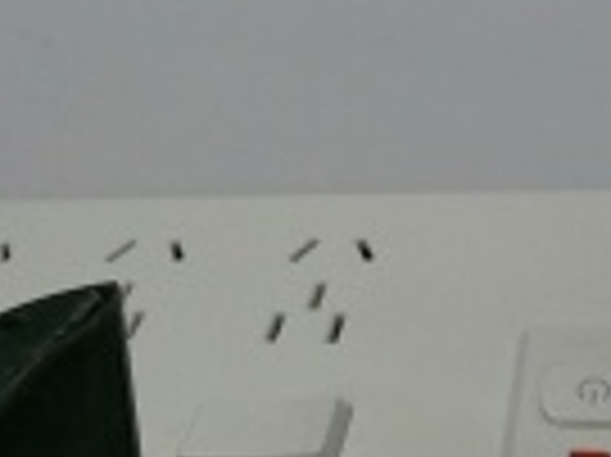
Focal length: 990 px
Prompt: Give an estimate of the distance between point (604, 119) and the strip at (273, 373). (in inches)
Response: ~5.2 in

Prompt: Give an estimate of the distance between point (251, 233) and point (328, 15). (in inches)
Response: ~6.1 in

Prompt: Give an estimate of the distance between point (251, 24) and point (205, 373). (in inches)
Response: ~7.8 in

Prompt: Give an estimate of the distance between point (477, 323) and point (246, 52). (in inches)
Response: ~7.4 in

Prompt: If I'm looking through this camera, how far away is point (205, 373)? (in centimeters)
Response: ~19.6 cm

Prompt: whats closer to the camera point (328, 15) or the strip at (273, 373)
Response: the strip at (273, 373)

